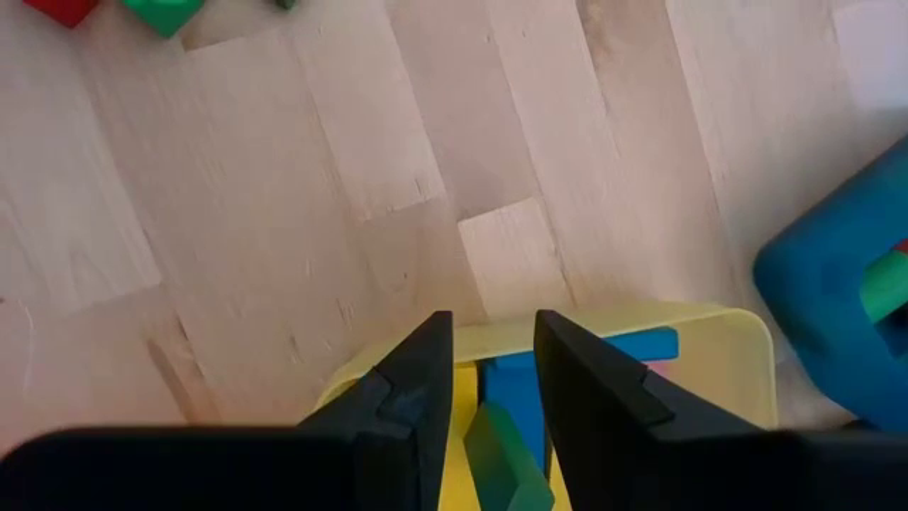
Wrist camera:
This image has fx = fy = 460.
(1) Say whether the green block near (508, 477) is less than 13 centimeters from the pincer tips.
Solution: yes
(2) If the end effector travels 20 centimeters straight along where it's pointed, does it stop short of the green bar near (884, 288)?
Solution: no
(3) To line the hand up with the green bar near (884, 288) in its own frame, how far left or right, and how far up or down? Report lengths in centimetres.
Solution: right by 21.2 centimeters and down by 4.4 centimeters
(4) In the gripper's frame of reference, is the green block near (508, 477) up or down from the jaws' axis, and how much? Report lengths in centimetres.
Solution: down by 7.5 centimeters
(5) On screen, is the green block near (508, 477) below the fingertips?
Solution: yes
